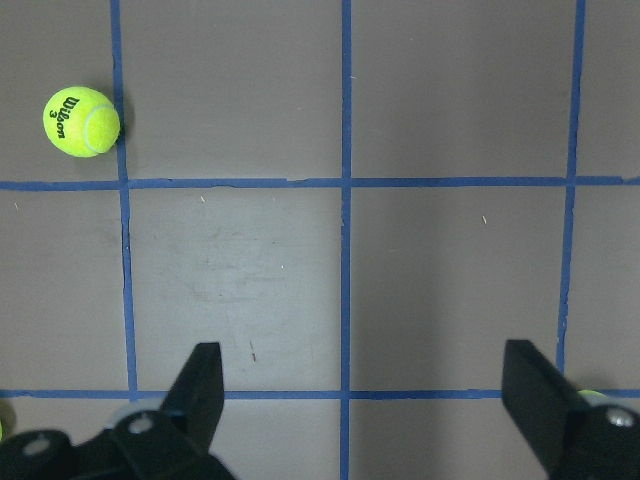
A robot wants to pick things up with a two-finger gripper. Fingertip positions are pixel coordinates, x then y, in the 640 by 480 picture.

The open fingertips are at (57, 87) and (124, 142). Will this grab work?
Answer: Yes

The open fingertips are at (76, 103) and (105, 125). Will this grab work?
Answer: No

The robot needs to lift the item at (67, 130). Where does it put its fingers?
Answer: [[77, 167], [94, 78]]

